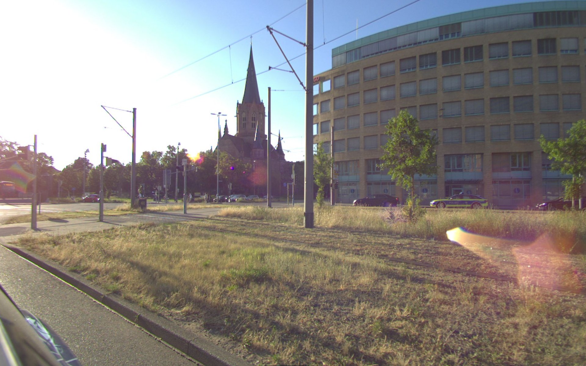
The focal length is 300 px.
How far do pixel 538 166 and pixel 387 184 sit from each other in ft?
63.6

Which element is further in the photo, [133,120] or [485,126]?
[485,126]

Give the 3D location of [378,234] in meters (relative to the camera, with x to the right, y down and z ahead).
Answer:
(2.96, 1.68, 10.02)

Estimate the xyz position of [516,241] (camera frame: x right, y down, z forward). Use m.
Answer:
(5.78, 1.46, 7.70)

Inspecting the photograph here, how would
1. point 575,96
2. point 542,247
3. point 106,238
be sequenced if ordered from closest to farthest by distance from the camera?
point 542,247 → point 106,238 → point 575,96

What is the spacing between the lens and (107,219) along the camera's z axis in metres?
16.1

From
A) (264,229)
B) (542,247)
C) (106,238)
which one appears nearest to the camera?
(542,247)

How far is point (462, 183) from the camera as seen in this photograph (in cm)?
4068

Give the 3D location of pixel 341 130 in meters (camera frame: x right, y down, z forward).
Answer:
(8.76, -8.32, 50.23)

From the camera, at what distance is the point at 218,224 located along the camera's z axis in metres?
13.8

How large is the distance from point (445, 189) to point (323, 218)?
116 ft

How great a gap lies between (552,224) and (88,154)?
89.6m

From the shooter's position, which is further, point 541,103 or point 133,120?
point 541,103

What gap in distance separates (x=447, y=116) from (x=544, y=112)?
1086 centimetres

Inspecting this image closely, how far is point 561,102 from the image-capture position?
37891mm

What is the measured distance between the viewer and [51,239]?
8543mm

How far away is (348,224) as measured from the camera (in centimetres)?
1218

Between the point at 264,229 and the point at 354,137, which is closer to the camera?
the point at 264,229

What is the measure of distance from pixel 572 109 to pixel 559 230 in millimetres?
43110

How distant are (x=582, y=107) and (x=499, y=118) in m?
9.36

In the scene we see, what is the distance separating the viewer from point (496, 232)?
821 cm

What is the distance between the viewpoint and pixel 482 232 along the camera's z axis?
8.53 metres

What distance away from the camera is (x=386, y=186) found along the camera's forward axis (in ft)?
150
